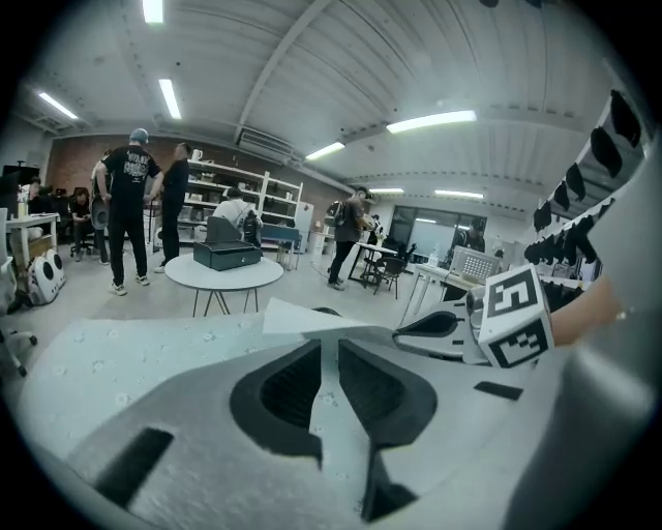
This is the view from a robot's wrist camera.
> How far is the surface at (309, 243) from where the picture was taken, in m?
5.084 meters
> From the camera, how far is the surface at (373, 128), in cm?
218.1 centimeters
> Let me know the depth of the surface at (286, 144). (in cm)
313.3 centimeters
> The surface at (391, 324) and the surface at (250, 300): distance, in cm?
164.5 centimeters
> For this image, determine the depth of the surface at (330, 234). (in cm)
524.8 centimeters
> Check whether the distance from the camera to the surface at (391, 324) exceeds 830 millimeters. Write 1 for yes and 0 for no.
1
